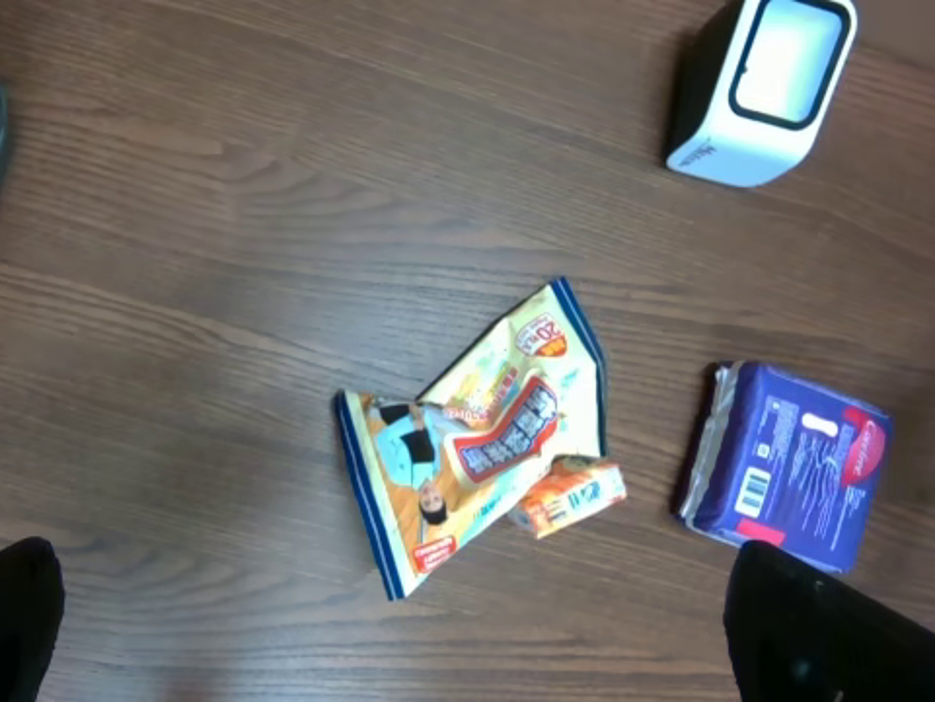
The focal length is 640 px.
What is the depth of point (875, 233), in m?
0.54
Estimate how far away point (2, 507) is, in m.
0.41
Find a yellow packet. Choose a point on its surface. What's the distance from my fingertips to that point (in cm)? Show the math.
Where the fingertips would meet: at (379, 576), depth ≈ 9.5 cm
Yellow packet: at (448, 451), depth ≈ 41.9 cm
Forward = object depth - fingertip depth = 41.9 - 9.5 = 32.4 cm
Right of the fingertips ≈ 4.3 cm
Down from the fingertips ≈ 3.2 cm
Straight-line distance = √(forward² + right² + down²) = √(32.4² + 4.3² + 3.2²) = 32.8 cm
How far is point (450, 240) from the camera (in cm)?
47.4
